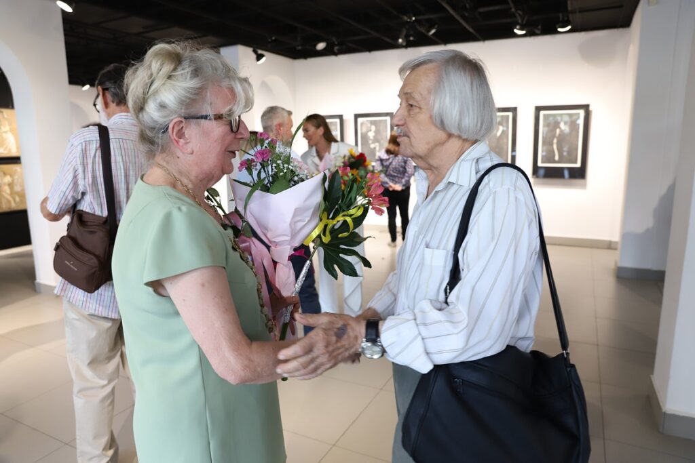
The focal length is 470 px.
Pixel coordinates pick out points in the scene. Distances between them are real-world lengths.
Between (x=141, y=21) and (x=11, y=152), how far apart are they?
10.4 feet

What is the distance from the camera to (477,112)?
51.4 inches

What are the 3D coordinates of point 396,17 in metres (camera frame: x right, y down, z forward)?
(0.71, -3.13, 6.85)

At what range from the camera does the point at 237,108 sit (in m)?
1.19

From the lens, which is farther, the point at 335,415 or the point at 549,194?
the point at 549,194

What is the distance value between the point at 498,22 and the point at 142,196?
6.91 m

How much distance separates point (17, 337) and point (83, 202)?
2.77 metres

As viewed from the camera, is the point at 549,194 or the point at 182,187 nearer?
the point at 182,187

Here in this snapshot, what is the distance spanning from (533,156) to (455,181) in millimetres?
6928

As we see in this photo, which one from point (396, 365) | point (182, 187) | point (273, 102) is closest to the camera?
point (182, 187)

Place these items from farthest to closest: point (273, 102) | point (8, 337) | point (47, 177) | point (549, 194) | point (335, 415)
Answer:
1. point (273, 102)
2. point (549, 194)
3. point (47, 177)
4. point (8, 337)
5. point (335, 415)

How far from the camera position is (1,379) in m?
3.41

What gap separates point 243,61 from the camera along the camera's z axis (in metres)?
7.84

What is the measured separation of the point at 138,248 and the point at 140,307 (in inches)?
5.8

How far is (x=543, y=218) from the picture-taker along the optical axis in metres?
7.76

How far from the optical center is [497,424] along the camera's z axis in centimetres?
111

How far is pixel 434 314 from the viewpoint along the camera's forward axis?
3.72 feet

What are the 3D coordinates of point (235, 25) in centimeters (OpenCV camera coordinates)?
(-160, -295, 669)

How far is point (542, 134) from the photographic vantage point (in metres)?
7.46

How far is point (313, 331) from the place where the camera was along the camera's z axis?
119cm

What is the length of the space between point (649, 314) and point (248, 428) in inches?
179

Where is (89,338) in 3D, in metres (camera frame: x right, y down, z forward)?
(-1.22, 0.51, 2.22)

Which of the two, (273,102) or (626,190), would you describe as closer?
(626,190)
